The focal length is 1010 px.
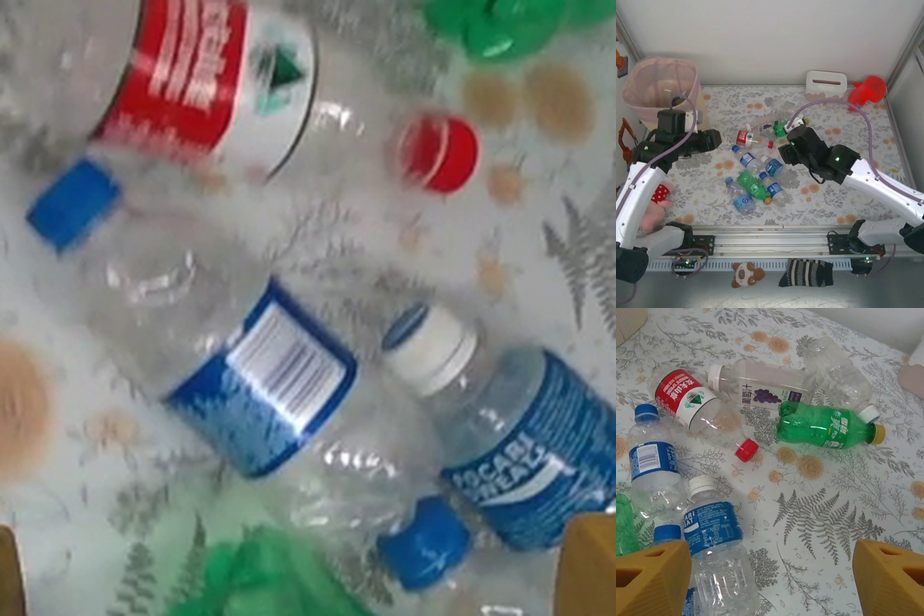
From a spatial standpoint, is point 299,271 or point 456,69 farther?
point 456,69

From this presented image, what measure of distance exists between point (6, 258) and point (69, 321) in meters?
0.031

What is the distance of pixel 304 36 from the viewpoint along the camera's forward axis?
33.4 cm

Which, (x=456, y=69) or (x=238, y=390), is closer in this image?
(x=238, y=390)

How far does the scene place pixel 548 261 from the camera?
44.7 cm

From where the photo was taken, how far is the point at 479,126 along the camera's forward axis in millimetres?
442

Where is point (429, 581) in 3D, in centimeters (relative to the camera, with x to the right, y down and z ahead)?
(4.1, 9.3, 35.9)

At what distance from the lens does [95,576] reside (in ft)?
1.109

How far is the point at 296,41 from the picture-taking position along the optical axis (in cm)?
33.1

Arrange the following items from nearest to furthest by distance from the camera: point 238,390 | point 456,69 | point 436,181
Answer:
point 238,390 → point 436,181 → point 456,69

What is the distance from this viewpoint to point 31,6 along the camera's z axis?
355 mm

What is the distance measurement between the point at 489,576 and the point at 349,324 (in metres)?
0.104

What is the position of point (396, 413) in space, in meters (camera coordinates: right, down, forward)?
(0.029, 0.035, 0.347)

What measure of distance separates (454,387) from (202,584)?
0.109 meters

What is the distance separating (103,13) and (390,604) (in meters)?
0.227

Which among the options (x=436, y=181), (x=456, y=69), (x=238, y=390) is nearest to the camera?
(x=238, y=390)

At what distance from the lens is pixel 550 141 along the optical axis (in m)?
0.459

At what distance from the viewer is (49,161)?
0.351 meters

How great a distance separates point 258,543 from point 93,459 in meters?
0.064

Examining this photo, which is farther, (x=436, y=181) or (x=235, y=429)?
(x=436, y=181)

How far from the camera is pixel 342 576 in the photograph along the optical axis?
36.2cm

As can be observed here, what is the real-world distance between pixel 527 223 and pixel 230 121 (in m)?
0.175

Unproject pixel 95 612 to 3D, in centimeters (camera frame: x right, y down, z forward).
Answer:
(-7.0, 9.8, 33.6)
